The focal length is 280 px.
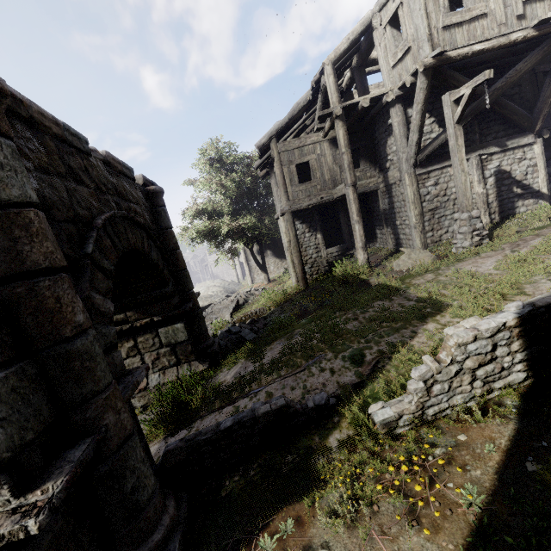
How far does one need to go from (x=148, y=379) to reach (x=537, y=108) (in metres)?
15.8

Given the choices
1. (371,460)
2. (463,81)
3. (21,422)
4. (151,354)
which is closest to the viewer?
(21,422)

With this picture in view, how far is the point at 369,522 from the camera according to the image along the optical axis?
2730mm

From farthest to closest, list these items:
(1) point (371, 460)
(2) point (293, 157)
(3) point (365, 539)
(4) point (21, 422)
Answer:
(2) point (293, 157) > (1) point (371, 460) > (3) point (365, 539) > (4) point (21, 422)

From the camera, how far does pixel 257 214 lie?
22.9 metres

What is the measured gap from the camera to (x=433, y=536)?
242cm

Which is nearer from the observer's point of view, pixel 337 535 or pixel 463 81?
pixel 337 535

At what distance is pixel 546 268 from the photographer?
5480mm

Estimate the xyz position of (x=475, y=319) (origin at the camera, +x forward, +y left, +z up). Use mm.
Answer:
(3342, -2428, -538)

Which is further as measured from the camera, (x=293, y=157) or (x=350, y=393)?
(x=293, y=157)

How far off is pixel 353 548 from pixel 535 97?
15.2 meters

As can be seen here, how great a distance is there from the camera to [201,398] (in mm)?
5852

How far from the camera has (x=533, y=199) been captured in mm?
10766

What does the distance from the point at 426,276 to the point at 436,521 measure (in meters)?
5.95

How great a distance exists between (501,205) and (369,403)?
1123 cm

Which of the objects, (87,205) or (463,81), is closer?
(87,205)

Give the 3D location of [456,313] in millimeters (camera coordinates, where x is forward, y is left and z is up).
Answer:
(5090, -3348, -708)

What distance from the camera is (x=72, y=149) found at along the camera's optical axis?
13.9ft

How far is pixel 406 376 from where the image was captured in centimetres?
399

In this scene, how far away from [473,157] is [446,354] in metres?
10.6

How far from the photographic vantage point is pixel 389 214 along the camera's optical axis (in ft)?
42.5

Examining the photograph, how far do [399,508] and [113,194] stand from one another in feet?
20.9

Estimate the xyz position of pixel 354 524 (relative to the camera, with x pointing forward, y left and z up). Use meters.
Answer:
(2.75, -0.79, -2.48)
